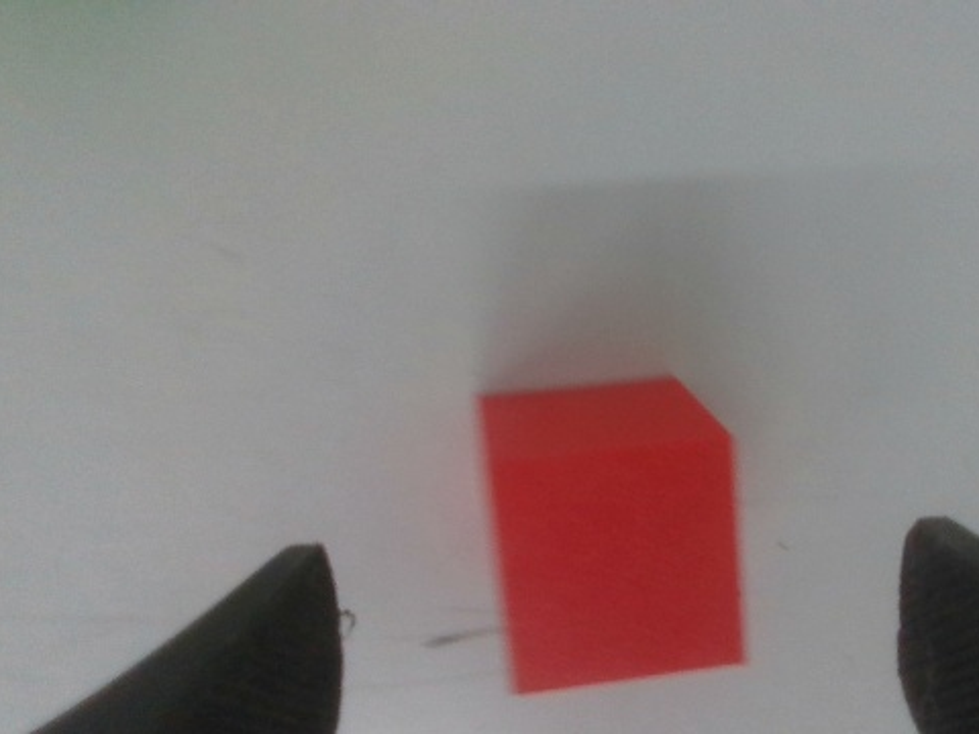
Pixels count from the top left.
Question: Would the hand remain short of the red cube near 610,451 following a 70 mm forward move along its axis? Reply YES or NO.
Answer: NO

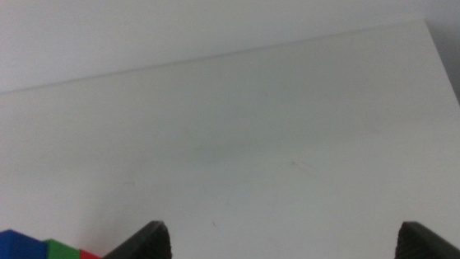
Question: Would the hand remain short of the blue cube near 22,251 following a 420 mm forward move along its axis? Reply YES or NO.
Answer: NO

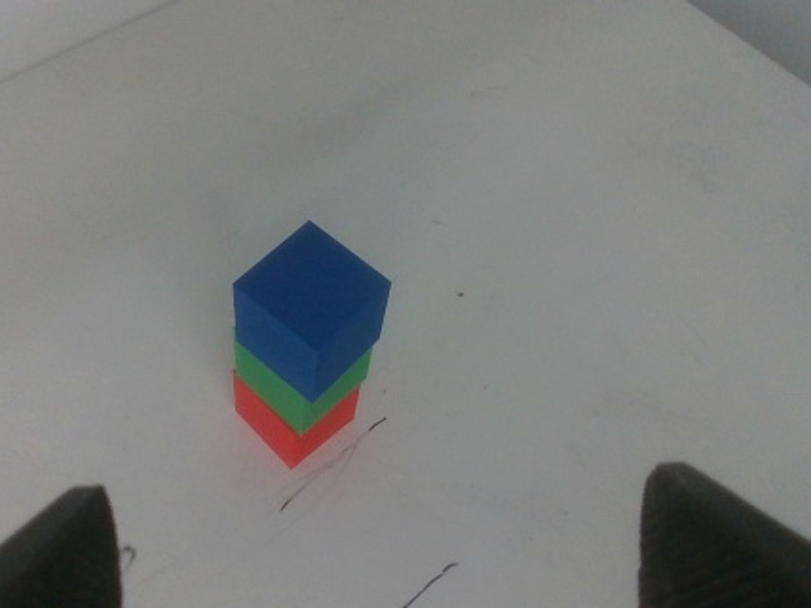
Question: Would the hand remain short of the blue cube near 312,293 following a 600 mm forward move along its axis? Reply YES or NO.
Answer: NO

